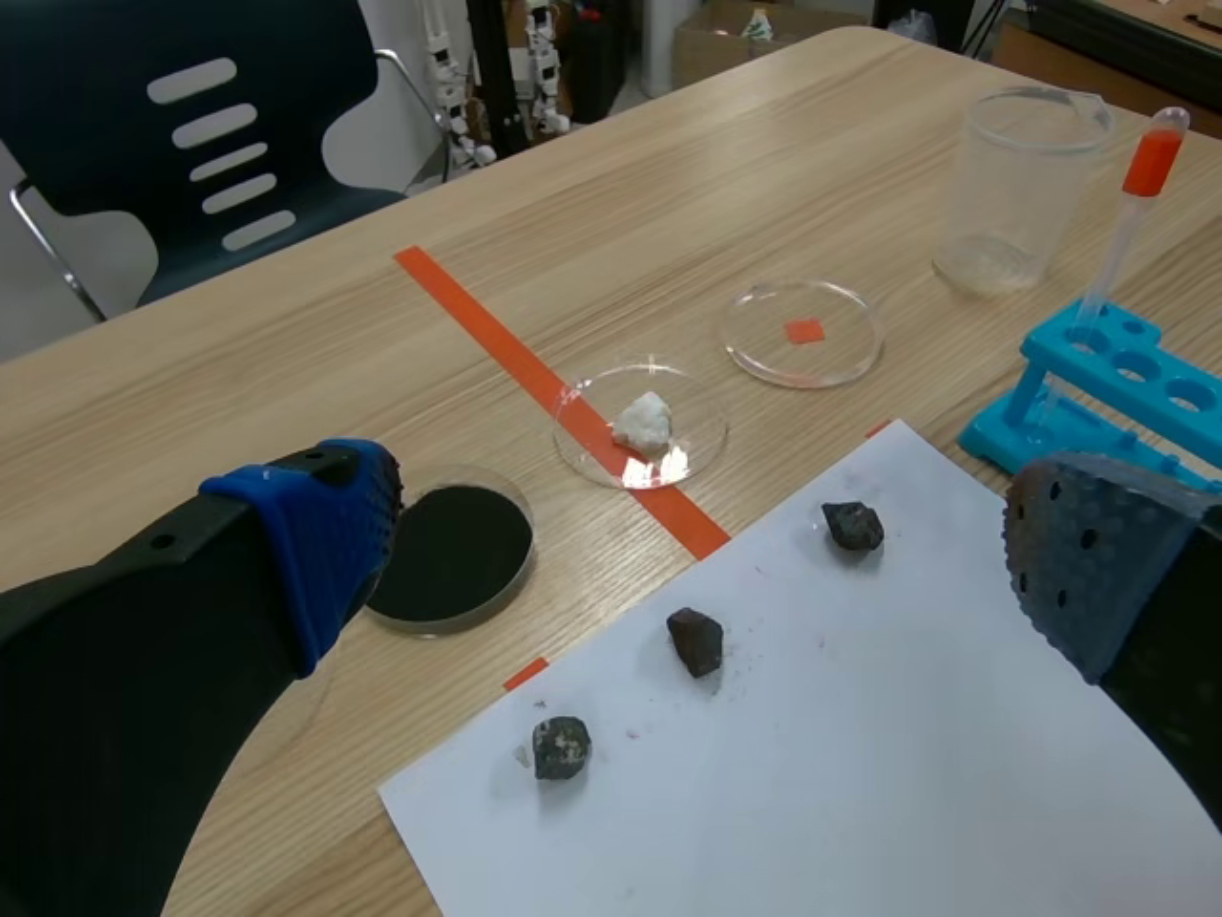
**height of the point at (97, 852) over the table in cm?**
21.9 cm

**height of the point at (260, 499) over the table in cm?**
22.1 cm

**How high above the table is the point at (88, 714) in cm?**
22.7 cm

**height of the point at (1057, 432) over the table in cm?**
1.5 cm

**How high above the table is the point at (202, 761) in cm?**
21.0 cm

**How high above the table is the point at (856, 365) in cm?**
0.0 cm

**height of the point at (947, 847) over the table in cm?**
0.0 cm

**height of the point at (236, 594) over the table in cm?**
21.8 cm

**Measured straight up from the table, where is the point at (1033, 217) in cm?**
5.2 cm

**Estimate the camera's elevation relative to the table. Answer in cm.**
28.6 cm

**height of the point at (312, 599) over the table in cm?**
20.6 cm

